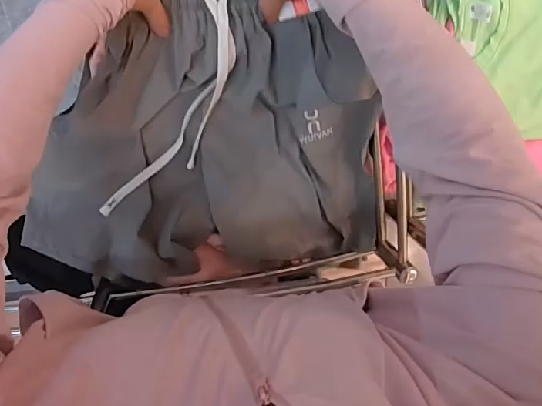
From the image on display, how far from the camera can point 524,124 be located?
1.944 feet

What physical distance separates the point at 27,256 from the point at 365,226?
43.7cm

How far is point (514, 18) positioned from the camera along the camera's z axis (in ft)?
1.773

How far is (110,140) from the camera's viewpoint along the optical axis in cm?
50.4

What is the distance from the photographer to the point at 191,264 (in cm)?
59.1

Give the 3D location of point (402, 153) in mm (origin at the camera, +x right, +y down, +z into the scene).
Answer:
(108, -39, 378)

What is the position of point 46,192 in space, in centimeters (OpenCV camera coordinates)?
(-27.8, -1.0, 54.2)

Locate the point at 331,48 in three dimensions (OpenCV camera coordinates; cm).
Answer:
(6.0, -14.6, 43.3)

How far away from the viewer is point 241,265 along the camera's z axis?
23.84 inches

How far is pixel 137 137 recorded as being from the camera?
1.669 ft

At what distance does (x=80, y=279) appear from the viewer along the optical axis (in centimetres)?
58.4

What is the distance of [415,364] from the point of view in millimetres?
283

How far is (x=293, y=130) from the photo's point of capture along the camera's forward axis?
55.1cm
